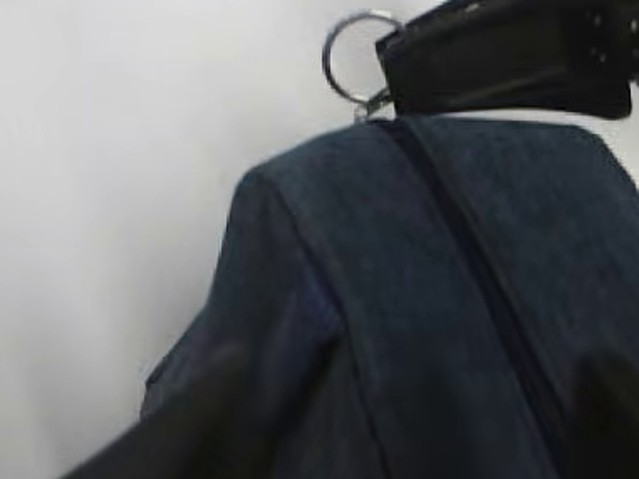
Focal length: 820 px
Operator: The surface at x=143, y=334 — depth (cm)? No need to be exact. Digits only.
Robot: 40
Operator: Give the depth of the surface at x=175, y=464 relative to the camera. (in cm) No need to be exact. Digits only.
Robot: 9
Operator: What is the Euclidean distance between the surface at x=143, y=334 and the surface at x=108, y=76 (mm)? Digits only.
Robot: 158
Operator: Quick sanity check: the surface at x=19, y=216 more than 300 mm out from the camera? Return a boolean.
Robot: True
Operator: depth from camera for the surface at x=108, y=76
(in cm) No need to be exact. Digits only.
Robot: 47
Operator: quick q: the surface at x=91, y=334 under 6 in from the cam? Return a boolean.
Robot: False
